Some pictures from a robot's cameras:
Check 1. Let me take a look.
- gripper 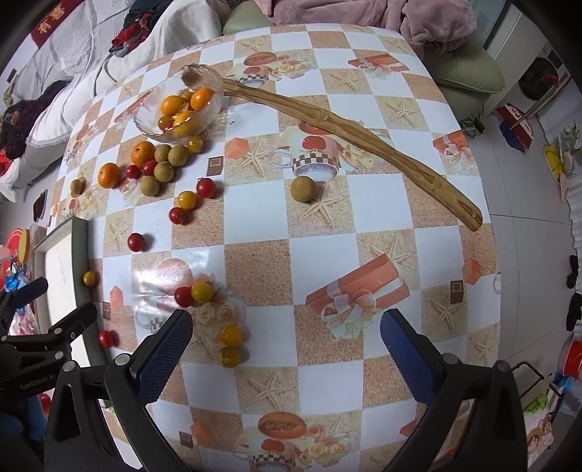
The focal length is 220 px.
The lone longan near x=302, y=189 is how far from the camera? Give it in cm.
20.5cm
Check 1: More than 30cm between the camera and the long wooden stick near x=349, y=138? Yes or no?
No
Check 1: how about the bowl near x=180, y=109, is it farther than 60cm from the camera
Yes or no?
No
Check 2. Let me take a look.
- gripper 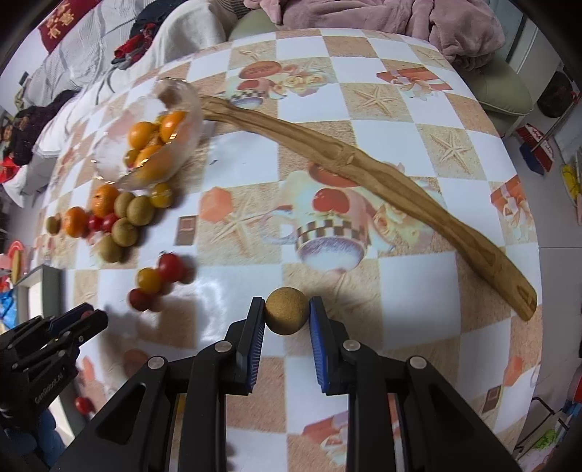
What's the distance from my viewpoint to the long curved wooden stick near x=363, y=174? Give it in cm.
14.9cm
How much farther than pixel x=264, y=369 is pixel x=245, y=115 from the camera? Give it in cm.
4.5cm
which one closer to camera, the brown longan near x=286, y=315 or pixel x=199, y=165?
The brown longan near x=286, y=315
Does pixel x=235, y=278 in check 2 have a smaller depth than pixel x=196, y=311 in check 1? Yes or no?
Yes
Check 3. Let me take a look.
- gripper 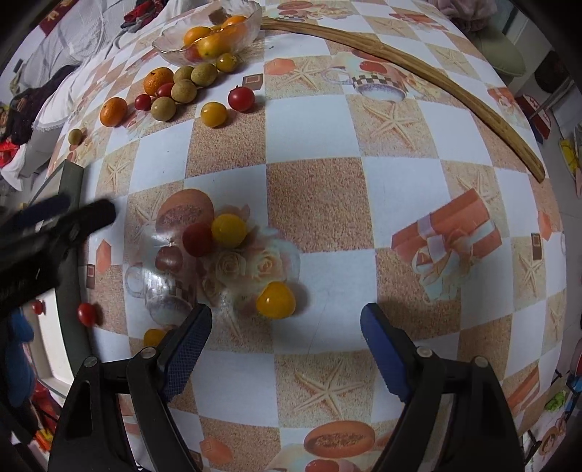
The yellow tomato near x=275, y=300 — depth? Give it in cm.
11.9cm
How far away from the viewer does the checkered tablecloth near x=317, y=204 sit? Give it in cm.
14.0cm
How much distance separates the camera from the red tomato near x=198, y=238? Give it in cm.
13.1cm
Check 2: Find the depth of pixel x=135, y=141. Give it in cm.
17.5cm
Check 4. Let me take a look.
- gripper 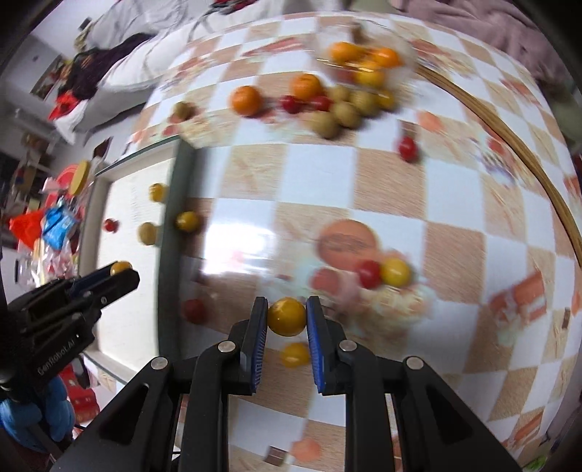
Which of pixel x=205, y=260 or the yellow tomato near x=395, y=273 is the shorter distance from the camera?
The yellow tomato near x=395, y=273
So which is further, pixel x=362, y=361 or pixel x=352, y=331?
Pixel x=352, y=331
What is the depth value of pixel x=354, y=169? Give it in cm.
18.4cm
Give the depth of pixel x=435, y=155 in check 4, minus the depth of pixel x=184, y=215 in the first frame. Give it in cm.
-5.9cm
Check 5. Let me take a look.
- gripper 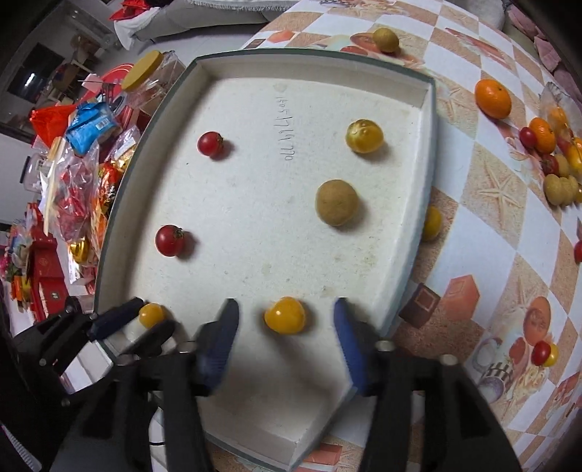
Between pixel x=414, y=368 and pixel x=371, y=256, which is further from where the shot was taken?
Pixel x=371, y=256
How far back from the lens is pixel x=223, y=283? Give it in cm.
14.7cm
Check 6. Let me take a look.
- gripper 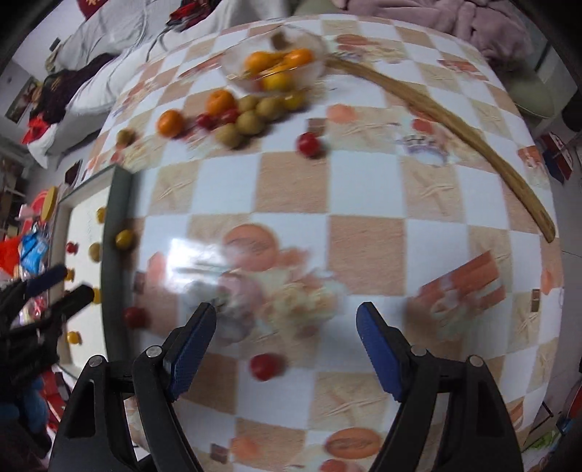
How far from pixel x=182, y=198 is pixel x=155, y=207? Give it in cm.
4.0cm
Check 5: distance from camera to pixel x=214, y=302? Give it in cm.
14.7cm
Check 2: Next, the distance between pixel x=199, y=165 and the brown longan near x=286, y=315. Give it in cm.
15.5cm
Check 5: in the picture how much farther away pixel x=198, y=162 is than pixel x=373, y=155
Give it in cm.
3.2cm
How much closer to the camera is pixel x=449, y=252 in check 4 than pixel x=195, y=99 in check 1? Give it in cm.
7.3cm
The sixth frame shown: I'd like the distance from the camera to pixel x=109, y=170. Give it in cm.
21.8cm
